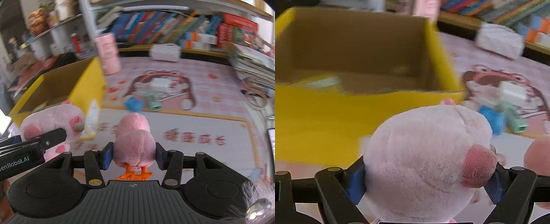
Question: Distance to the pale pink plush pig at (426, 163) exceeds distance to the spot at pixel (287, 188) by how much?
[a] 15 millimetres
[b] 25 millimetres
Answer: [b]

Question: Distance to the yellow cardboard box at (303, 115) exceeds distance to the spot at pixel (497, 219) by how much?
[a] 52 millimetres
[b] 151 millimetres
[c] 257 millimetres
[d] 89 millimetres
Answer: [b]

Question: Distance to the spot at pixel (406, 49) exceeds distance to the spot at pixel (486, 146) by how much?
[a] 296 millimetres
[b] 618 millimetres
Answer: [a]

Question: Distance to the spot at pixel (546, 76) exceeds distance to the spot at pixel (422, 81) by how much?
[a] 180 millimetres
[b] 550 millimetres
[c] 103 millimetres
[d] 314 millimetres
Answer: [a]

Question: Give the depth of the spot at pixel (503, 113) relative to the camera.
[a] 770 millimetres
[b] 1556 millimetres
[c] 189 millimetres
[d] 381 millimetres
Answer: [d]

